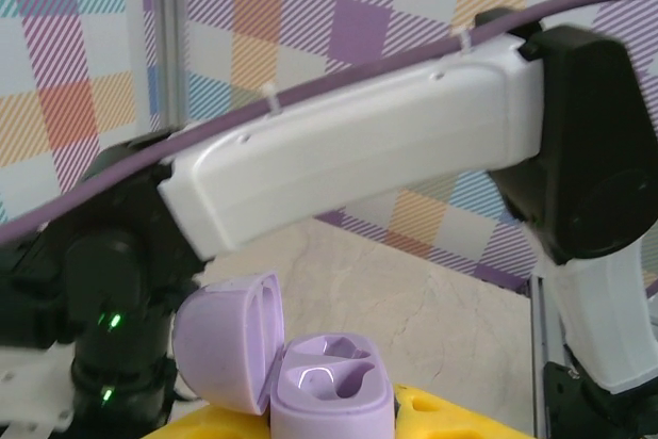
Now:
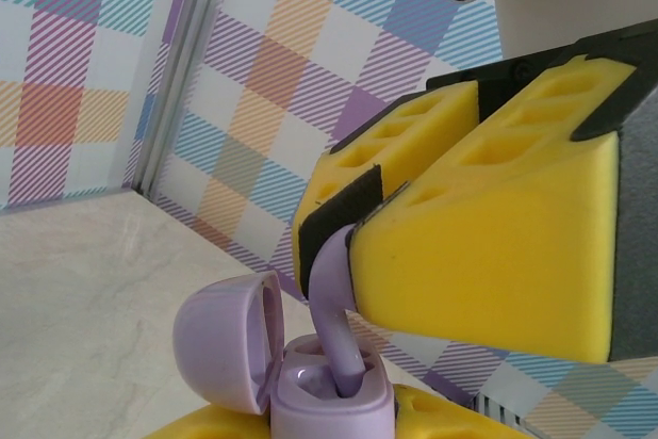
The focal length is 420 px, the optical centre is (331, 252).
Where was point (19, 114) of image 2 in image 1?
[44, 120]
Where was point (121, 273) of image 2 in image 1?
hidden
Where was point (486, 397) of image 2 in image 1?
[539, 278]
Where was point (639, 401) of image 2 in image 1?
out of view
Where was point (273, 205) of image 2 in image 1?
hidden
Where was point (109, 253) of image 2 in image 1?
hidden
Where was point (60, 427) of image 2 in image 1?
hidden
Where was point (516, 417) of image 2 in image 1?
hidden
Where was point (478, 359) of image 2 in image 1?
[524, 243]
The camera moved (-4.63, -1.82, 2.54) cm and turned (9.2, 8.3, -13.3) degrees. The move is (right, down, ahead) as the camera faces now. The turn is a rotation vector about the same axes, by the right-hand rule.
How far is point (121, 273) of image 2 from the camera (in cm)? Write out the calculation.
Match in image 1: hidden, so can't triangulate
Depth ≈ 56.2 cm
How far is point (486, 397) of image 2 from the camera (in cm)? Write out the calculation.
Match in image 1: (539, 278)
Lens distortion: small
Corrected for the turn = (539, 278) rotated by (-9.2, -8.3, 13.3) degrees = (455, 383)
Parallax in x = 455 - 486 = -31 px
Pixels from centre = 455 - 331 = 124 px
Depth = (focal length × move right - pixels from centre × move ahead) / parallax = (420 × (-4.63) - 124 × 2.54) / (-31) = (-1944.6 - 314.96) / (-31) = -2259.56 / (-31) = 72.9 cm
